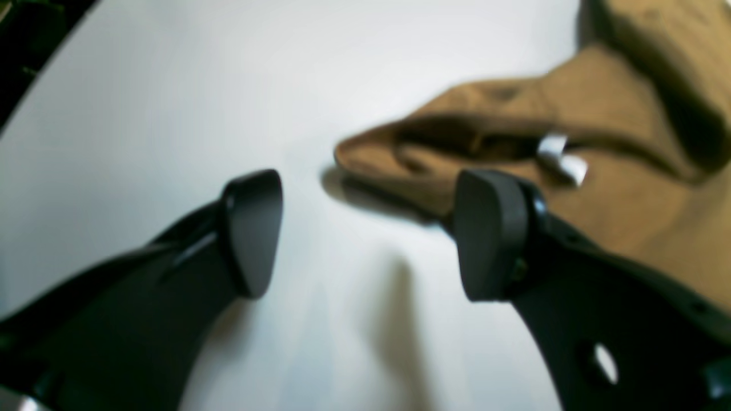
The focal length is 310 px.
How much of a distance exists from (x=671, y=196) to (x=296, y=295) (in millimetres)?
226

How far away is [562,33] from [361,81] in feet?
0.494

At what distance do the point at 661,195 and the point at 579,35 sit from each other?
0.123 m

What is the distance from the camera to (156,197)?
16.7cm

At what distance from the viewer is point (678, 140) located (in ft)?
0.637

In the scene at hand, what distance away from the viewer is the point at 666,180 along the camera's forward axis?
18.7cm

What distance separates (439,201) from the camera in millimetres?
166

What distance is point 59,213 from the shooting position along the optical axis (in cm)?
16.1

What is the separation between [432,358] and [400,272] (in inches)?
1.79

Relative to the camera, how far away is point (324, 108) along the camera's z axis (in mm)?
188

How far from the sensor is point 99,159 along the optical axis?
169 millimetres

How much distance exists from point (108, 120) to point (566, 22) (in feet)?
1.004

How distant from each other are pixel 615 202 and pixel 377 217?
0.446 ft

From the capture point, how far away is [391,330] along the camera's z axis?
15.9cm

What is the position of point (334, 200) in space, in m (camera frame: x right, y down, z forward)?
(-0.021, -0.005, 0.174)

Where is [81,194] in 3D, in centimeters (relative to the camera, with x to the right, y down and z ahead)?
(-15.5, -0.7, 16.4)

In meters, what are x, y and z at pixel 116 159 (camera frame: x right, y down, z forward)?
(-0.141, -0.027, 0.170)

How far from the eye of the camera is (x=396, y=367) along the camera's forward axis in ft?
0.508
